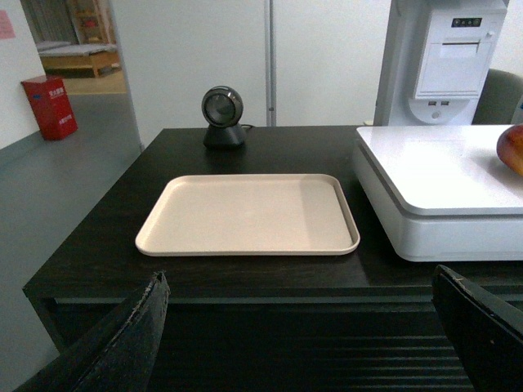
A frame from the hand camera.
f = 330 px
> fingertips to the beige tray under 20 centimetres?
no
